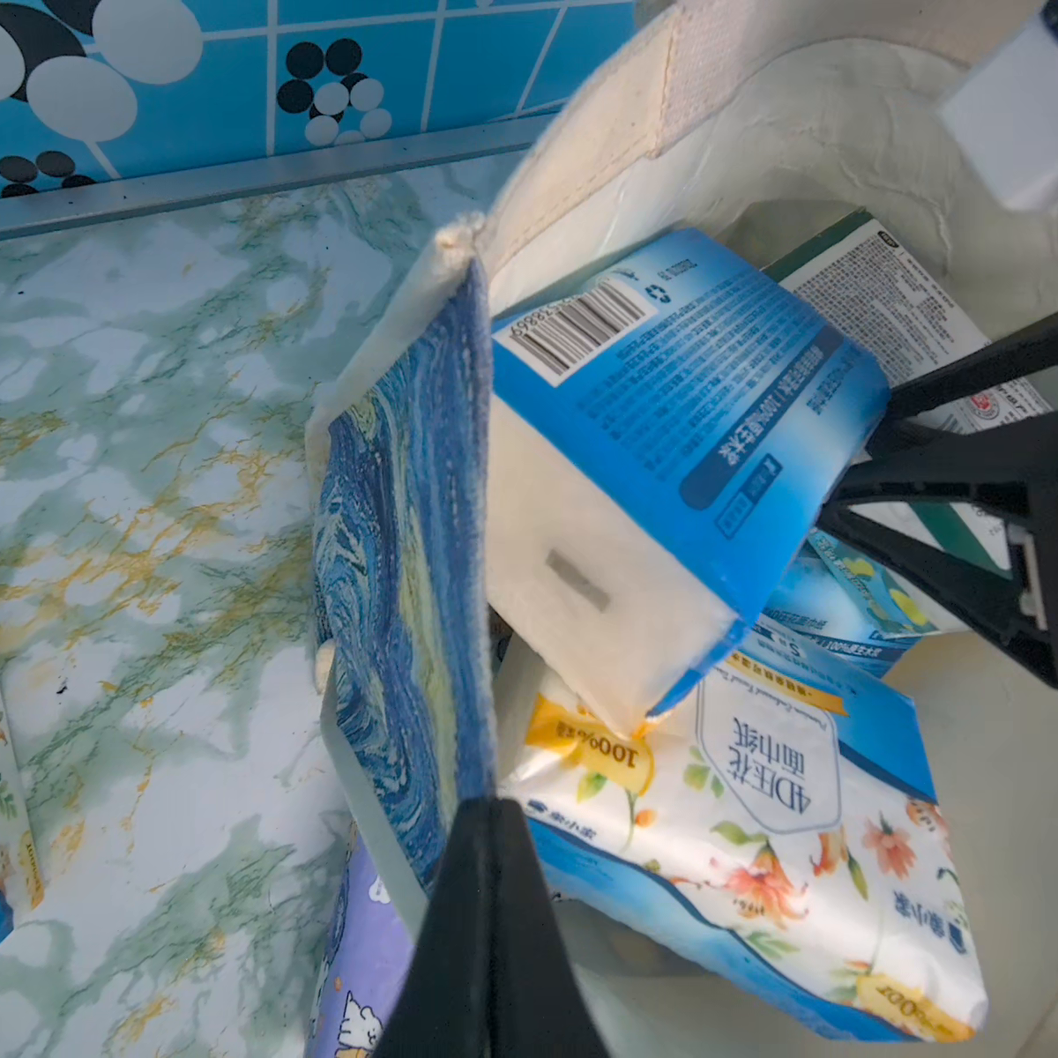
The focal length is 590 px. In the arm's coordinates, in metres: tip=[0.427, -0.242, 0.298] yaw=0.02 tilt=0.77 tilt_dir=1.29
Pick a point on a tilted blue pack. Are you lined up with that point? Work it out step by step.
Tilted blue pack: pixel (683, 412)
Spot straight below the gripper: (351, 714)
Offset right in the image ≈ 0.061 m
Offset up in the image ≈ 0.082 m
Image right, in the arm's axes = (cos(yaw), sin(yaw)) = (cos(0.02), sin(0.02)) = (1.000, 0.020)
Image up, in the arm's axes = (-sin(yaw), cos(yaw)) = (-0.020, 1.000)
Move = offset right × image right + offset up × image up = 0.061 × (1.000, 0.020) + 0.082 × (-0.020, 1.000) = (0.059, 0.083) m
Goal = tip + move = (0.427, -0.242) + (0.059, 0.083) = (0.486, -0.159) m
Length of the move = √(0.059² + 0.083²) = 0.102 m
Lined up (within 0.02 m)? 0.102 ≥ 0.02, so no
